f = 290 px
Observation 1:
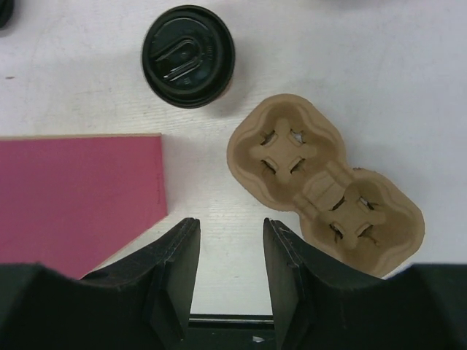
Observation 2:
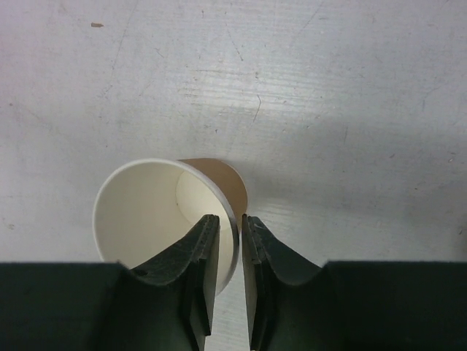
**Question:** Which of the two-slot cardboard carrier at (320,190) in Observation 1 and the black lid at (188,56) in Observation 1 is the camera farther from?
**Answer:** two-slot cardboard carrier

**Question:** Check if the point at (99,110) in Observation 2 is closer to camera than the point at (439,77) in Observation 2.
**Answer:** No

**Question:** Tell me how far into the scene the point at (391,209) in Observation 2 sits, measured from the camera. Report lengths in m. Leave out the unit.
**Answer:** 0.21

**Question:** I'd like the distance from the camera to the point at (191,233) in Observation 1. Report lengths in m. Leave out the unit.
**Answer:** 0.12

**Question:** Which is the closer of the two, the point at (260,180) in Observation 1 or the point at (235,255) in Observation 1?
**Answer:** point at (260,180) in Observation 1

